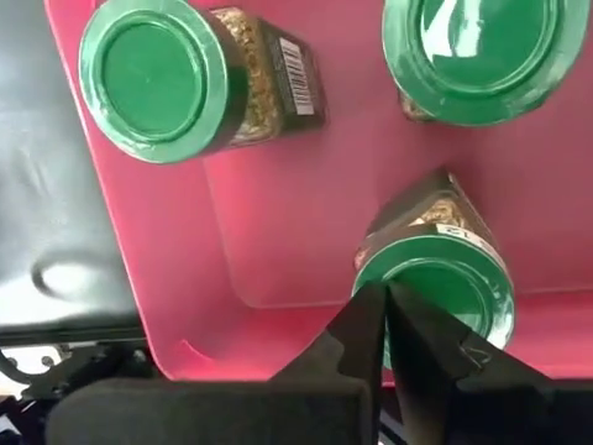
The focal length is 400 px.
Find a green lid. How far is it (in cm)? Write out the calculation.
Location: (163, 73)
Edges: (80, 81), (247, 81)
Apparent span = 247 - 80 = 167 px
Real span: about 4.7 cm
Distance = focal length * real span / apparent span = 400 * 4.7 / 167 = 11.3 cm
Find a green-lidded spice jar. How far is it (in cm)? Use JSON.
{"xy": [426, 249], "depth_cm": 10.8}
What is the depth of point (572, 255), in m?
0.209
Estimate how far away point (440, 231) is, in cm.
11.3
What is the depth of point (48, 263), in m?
0.277
